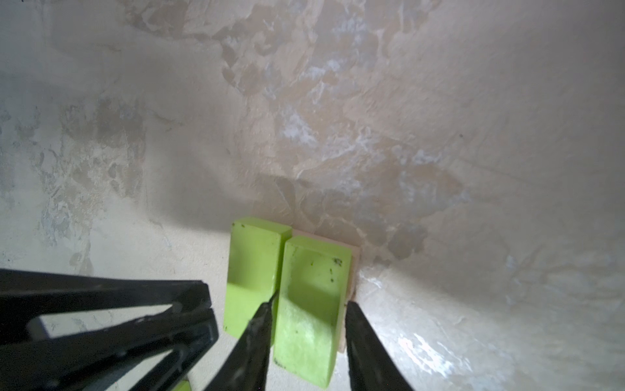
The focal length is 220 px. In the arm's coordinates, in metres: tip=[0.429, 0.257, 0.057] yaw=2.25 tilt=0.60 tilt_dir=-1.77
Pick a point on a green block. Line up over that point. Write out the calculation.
Green block: at (259, 237)
Spot straight below the gripper: (311, 311)
Error right in the image ≈ -0.029 m
Error up in the image ≈ 0.030 m
Image right, in the arm's axes = (cos(yaw), sin(yaw)) = (cos(2.25), sin(2.25)) = (-0.628, 0.778)
Image up, in the arm's axes = (-sin(yaw), cos(yaw)) = (-0.778, -0.628)
Move = error right * image right + error up * image up = -0.029 * (-0.628, 0.778) + 0.030 * (-0.778, -0.628) = (-0.005, -0.041) m
Goal = tip + move = (0.429, 0.257) + (-0.005, -0.041) = (0.424, 0.216) m
Length of the move = sqrt((-0.005)^2 + (-0.041)^2) = 0.041 m
Already lined up (within 0.02 m)? 0.041 >= 0.02, so no
